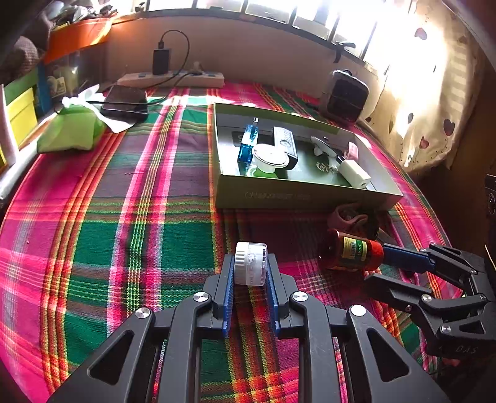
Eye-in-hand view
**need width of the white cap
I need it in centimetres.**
1.9 centimeters

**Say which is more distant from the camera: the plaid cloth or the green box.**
the green box

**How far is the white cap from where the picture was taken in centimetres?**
10.5 centimeters

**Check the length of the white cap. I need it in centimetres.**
2.6 centimeters

